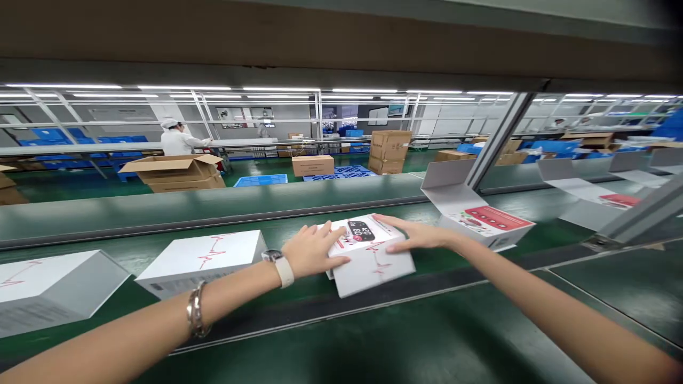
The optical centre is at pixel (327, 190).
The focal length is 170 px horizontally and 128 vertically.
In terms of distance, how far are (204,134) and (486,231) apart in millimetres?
4606

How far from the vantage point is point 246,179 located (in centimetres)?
149.8

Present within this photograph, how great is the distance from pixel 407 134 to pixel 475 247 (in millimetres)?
2755

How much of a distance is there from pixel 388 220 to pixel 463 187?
309mm

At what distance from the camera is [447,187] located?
0.47m

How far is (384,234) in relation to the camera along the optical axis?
0.34 m

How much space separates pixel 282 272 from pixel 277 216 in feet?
1.29

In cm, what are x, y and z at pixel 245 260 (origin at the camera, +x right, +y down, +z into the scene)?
(-13.8, 15.7, 28.0)

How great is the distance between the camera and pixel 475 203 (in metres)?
0.45

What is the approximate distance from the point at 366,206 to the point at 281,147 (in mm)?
3894

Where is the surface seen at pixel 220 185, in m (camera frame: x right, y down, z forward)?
(-1.459, -0.079, 2.266)

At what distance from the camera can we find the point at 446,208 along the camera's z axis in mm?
424

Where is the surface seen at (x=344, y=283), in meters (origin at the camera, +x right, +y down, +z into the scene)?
(0.029, 0.215, 0.287)

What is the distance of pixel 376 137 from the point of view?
260.7 cm

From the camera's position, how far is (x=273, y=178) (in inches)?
58.84

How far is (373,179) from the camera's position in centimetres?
291.8

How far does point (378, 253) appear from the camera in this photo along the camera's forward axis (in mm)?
312
